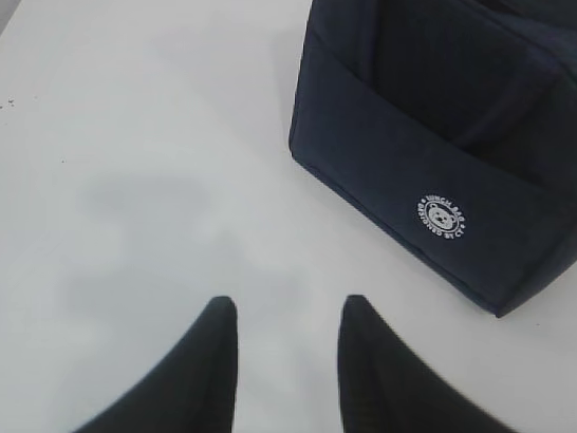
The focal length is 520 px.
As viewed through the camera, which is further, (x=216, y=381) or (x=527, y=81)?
(x=527, y=81)

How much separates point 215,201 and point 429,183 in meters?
0.161

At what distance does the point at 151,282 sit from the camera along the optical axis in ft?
1.162

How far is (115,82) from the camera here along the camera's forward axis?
1.535ft

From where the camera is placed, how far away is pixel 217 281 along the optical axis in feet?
1.170

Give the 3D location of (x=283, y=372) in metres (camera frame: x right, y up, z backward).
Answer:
(-0.003, -0.095, -0.323)

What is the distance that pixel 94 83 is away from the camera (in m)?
0.466

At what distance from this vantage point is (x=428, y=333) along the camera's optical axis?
1.120 ft

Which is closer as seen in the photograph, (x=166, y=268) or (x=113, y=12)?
(x=166, y=268)

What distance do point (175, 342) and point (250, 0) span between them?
1.248 feet

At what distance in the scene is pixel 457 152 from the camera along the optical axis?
0.959 feet

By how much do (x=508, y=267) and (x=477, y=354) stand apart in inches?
2.35

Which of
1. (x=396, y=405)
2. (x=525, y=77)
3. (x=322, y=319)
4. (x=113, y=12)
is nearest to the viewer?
(x=396, y=405)

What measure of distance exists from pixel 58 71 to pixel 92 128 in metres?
0.085

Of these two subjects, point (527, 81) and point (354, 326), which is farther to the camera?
point (527, 81)

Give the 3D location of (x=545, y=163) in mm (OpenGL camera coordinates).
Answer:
(127, 27, -262)

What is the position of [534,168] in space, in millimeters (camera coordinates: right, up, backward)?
(125, 25, -268)

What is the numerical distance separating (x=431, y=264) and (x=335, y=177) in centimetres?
9.3

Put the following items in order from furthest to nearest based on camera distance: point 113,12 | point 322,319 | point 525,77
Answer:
point 113,12 → point 322,319 → point 525,77

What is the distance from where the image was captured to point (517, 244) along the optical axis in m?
0.304

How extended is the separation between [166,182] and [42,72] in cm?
18.1

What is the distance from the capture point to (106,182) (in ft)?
1.318

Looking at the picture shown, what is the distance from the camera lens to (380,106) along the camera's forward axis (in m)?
0.312
